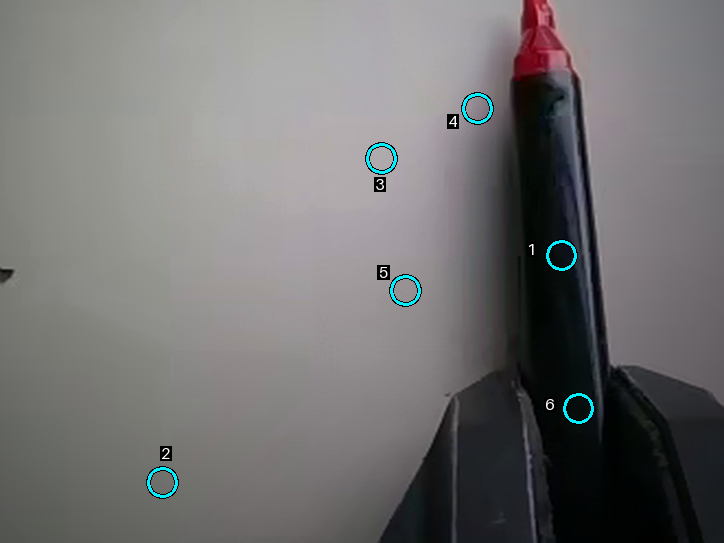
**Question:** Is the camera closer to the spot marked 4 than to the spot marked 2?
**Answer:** no

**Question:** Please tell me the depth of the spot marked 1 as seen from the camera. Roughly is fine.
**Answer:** Roughly 0.10 m from the viewpoint.

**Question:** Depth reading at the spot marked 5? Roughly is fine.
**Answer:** Estimated at 0.11 m.

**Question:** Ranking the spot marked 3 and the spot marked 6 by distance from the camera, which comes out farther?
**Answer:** The spot marked 3 sits farther back.

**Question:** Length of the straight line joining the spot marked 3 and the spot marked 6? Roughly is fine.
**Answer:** 0.05 m or so.

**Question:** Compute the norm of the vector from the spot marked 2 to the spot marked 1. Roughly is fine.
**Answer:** My estimate is 0.05 m.

